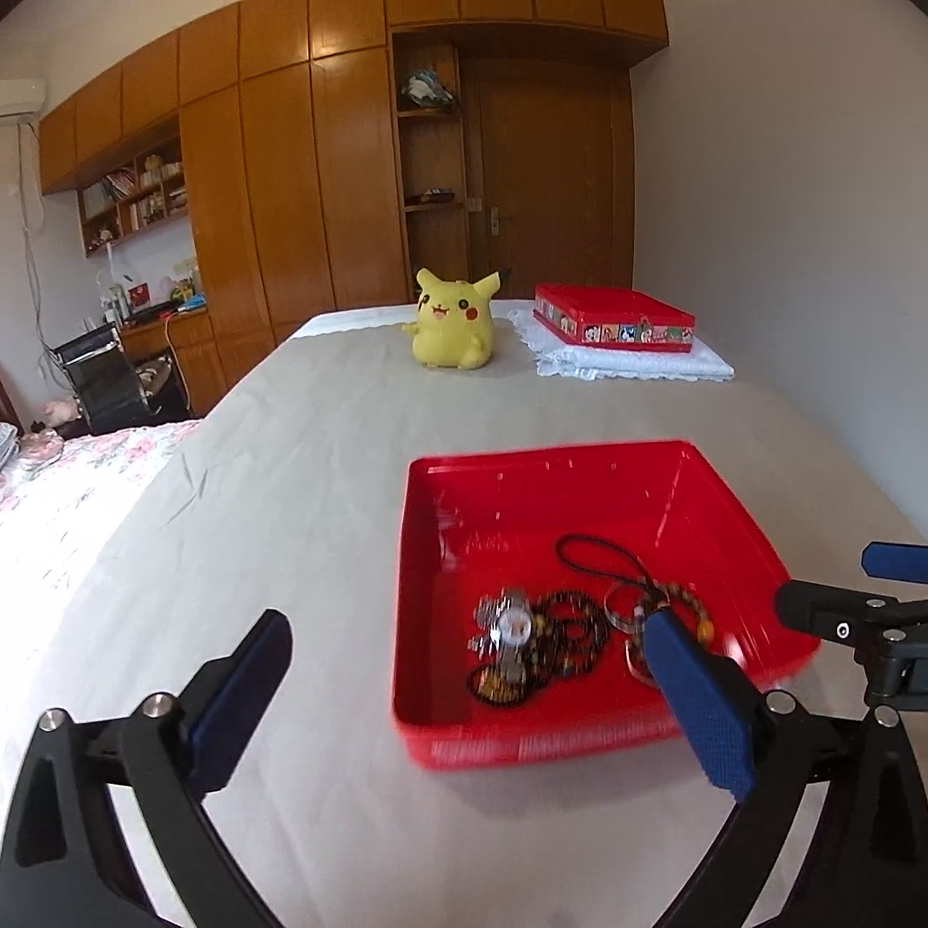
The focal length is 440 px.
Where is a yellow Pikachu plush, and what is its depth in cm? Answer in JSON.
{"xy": [454, 322], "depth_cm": 60.8}
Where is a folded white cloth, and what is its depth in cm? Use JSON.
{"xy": [639, 365], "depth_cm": 63.3}
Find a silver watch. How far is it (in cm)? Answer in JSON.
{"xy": [509, 629], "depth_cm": 27.5}
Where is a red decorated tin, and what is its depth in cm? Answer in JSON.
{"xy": [614, 318], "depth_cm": 64.8}
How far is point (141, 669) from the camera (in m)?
0.26
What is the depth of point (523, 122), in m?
1.85
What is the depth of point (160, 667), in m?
0.26
